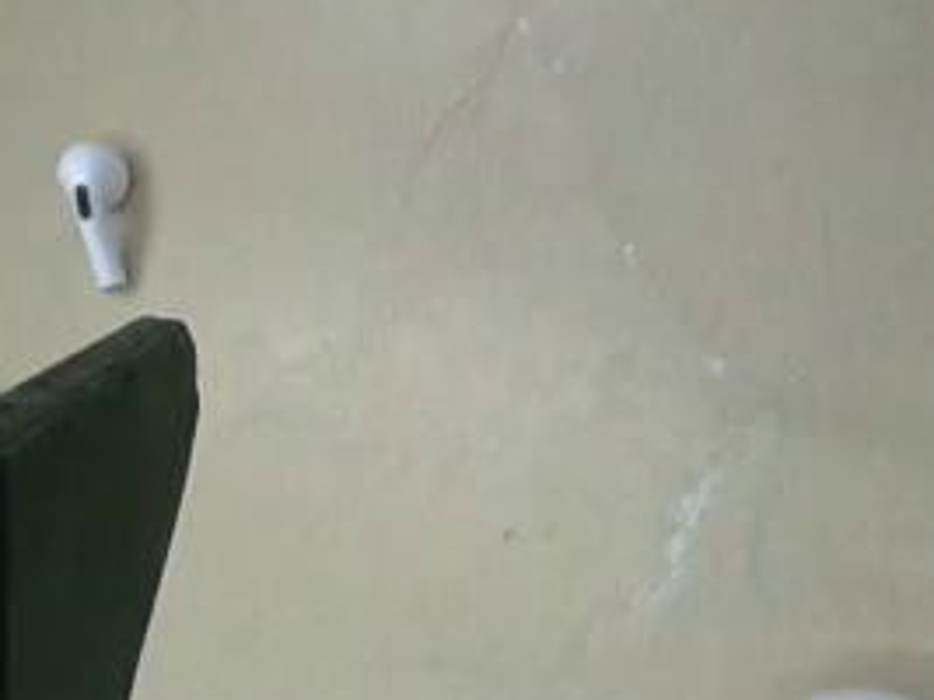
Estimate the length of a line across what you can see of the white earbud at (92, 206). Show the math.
True size: about 2.8 cm
Edges: (92, 145), (92, 271)
Size in pixels = 271 - 145 = 126 px
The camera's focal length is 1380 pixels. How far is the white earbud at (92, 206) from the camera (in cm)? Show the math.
Depth = focal length * true size / size in pixels = 1380 * 2.8 / 126 = 30.7 cm
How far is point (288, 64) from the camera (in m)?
0.302
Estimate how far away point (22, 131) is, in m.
0.321
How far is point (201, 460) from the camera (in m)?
0.294
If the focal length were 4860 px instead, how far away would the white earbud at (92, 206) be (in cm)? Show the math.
Depth = focal length * true size / size in pixels = 4860 * 2.8 / 126 = 108.0 cm
